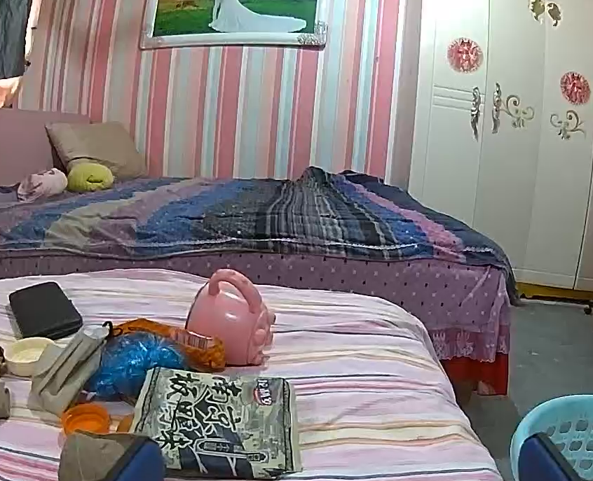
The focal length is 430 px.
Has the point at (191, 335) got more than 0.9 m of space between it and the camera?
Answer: no
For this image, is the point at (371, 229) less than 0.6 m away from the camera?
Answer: no
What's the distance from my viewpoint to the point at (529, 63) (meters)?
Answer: 2.20
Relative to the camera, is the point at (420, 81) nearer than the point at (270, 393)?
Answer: no
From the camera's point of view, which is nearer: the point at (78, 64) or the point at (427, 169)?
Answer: point at (427, 169)
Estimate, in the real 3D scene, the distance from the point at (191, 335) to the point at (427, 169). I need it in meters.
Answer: 2.19
